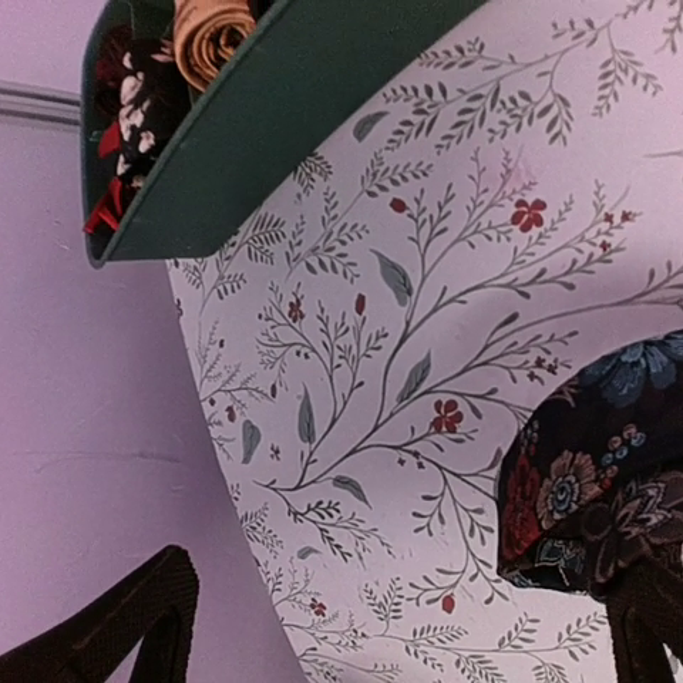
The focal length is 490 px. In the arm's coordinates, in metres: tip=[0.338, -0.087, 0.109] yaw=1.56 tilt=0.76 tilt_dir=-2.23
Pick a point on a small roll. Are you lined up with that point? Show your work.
Small roll: pixel (209, 27)
Going straight down, the gripper lands at: (561, 466)
Gap right in the image ≈ -0.123 m
Gap up in the image ≈ 0.192 m
Image right, in the arm's axes = (cos(yaw), sin(yaw)) = (cos(1.56), sin(1.56)) = (0.011, 1.000)
Image up, in the arm's axes = (-sin(yaw), cos(yaw)) = (-1.000, 0.011)
Move = gap right × image right + gap up × image up = -0.123 × (0.011, 1.000) + 0.192 × (-1.000, 0.011) = (-0.193, -0.121) m
Target = tip + move = (0.338, -0.087) + (-0.193, -0.121) = (0.145, -0.208) m
Distance to move = √((-0.193)² + (-0.121)²) = 0.228 m
Lined up (within 0.02 m)? 0.228 ≥ 0.02, so no
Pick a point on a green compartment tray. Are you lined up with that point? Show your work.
Green compartment tray: pixel (316, 57)
Going straight down, the gripper lands at: (561, 466)
Gap right in the image ≈ -0.078 m
Gap up in the image ≈ 0.164 m
Image right, in the arm's axes = (cos(yaw), sin(yaw)) = (cos(1.56), sin(1.56)) = (0.011, 1.000)
Image up, in the arm's axes = (-sin(yaw), cos(yaw)) = (-1.000, 0.011)
Move = gap right × image right + gap up × image up = -0.078 × (0.011, 1.000) + 0.164 × (-1.000, 0.011) = (-0.165, -0.076) m
Target = tip + move = (0.338, -0.087) + (-0.165, -0.076) = (0.173, -0.163) m
Distance to move = √((-0.165)² + (-0.076)²) = 0.182 m
Lined up (within 0.02 m)? 0.182 ≥ 0.02, so no
